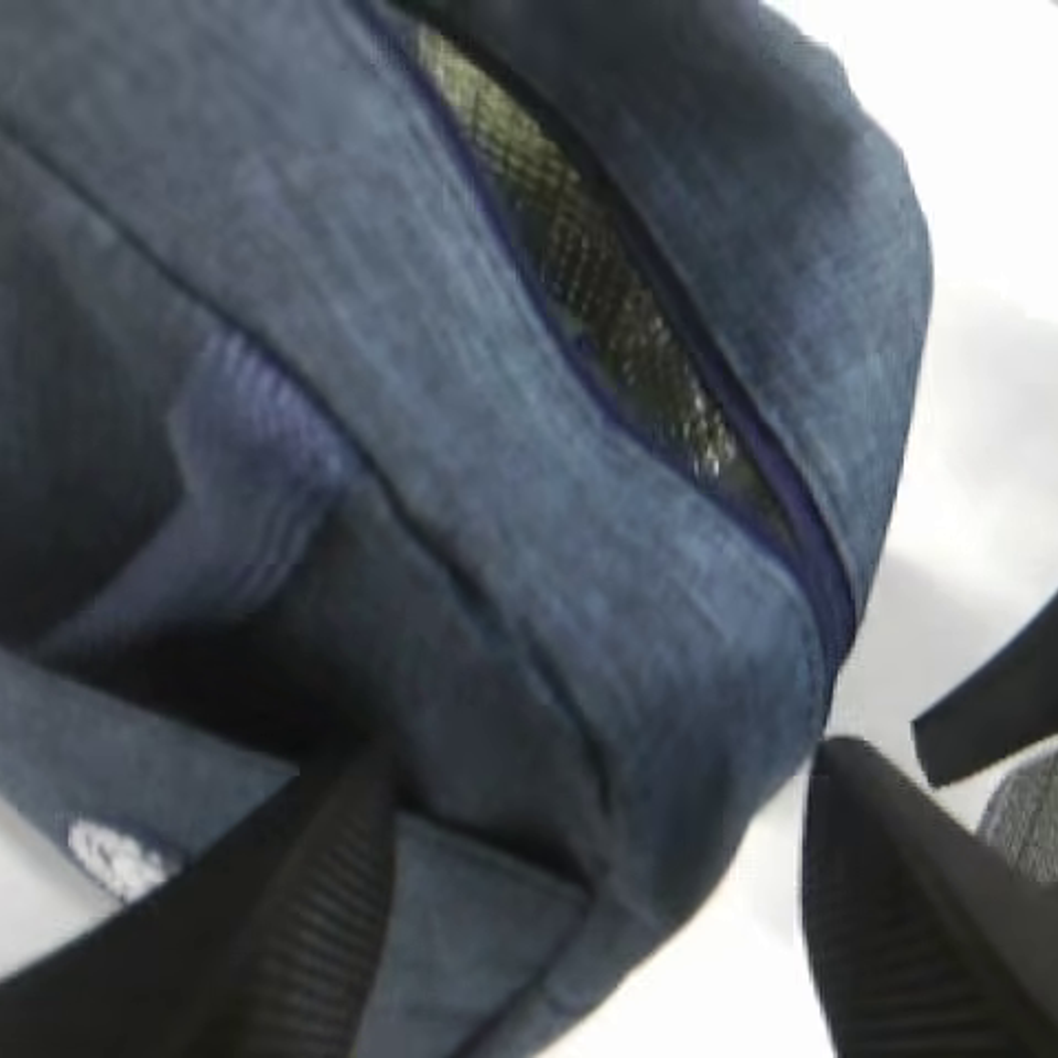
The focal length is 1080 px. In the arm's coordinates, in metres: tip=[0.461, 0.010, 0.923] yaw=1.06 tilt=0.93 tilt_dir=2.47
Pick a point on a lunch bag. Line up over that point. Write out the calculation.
Lunch bag: pixel (386, 441)
Spot straight below the gripper: (598, 822)
Offset right in the picture ≈ -0.029 m
Offset up in the picture ≈ 0.029 m
Picture right, in the arm's axes = (cos(yaw), sin(yaw)) = (cos(1.06), sin(1.06)) = (0.489, 0.872)
Picture up, in the arm's axes = (-sin(yaw), cos(yaw)) = (-0.872, 0.489)
Move = offset right * picture right + offset up * picture up = -0.029 * (0.489, 0.872) + 0.029 * (-0.872, 0.489) = (-0.039, -0.011) m
New position = tip + move = (0.461, 0.010) + (-0.039, -0.011) = (0.422, -0.001) m
Distance to move = sqrt((-0.039)^2 + (-0.011)^2) = 0.041 m
Lined up before the move (within 0.02 m)? 0.041 >= 0.02, so no
